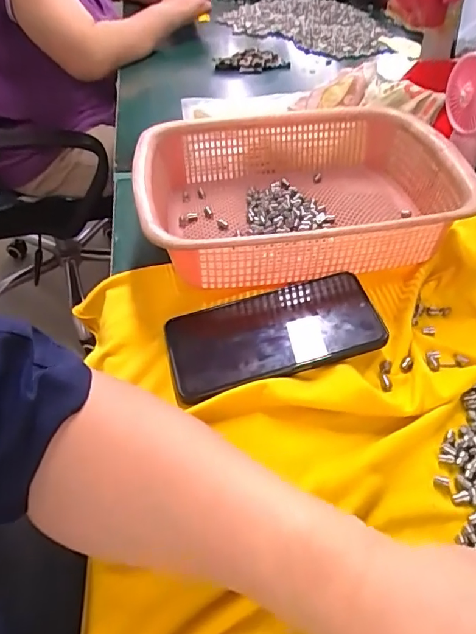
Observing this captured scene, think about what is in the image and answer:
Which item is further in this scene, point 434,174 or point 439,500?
point 434,174

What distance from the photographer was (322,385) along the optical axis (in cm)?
34.2

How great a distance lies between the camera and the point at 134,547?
247mm

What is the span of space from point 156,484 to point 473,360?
0.841ft

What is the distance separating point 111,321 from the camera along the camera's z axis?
403mm

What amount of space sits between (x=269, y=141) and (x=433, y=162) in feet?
0.571

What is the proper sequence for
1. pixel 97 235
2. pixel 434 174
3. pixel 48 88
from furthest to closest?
pixel 97 235 → pixel 48 88 → pixel 434 174

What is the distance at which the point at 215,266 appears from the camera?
38.8 cm

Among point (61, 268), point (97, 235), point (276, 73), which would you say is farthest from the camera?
point (97, 235)

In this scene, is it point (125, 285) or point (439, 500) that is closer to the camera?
point (439, 500)

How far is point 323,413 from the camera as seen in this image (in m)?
0.338

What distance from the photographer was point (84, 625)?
257 mm

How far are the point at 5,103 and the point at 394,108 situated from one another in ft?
2.607

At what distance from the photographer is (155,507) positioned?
244mm

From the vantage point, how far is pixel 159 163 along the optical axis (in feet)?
1.617

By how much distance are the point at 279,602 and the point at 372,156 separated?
452mm

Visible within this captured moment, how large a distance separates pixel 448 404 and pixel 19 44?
95.1 centimetres

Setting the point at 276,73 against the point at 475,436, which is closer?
the point at 475,436

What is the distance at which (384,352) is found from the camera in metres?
0.372

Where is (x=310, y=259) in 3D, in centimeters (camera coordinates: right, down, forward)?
(6.0, -4.8, 39.3)

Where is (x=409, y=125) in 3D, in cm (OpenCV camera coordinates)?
(17.7, -19.9, 48.4)

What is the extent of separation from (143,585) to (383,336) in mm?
227

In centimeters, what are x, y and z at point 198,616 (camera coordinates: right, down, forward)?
(-2.1, 15.8, 25.9)
